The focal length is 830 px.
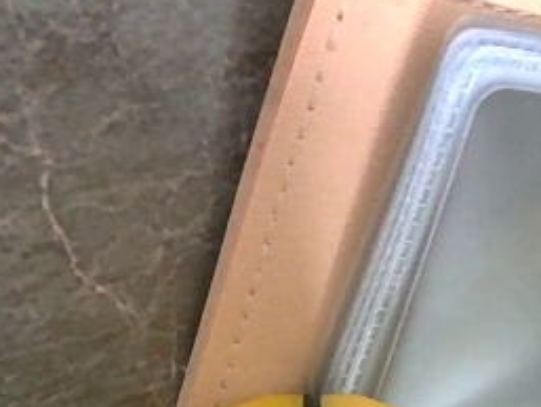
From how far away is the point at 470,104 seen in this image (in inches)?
3.62

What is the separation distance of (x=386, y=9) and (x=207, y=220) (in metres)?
0.03

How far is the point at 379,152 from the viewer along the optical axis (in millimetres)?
90

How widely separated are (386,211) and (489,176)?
0.048 ft

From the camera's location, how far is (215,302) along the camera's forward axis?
0.09 metres

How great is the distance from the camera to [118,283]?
0.273 ft

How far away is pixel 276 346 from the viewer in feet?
0.31

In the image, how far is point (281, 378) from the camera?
0.314 ft

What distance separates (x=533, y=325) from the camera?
0.359ft

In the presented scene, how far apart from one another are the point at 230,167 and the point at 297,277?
1.6 cm

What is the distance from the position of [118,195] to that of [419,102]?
0.110ft

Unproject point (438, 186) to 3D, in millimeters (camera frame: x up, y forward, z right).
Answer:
(2, 95, 19)

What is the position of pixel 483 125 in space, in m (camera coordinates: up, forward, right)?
(0.009, 0.094, 0.025)

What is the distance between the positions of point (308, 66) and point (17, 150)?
0.092 ft

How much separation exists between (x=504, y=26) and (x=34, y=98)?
0.165 feet

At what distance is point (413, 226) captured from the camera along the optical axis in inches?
3.77

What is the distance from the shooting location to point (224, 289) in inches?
3.39

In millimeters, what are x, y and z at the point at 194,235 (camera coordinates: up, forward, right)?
(-3, 85, -8)
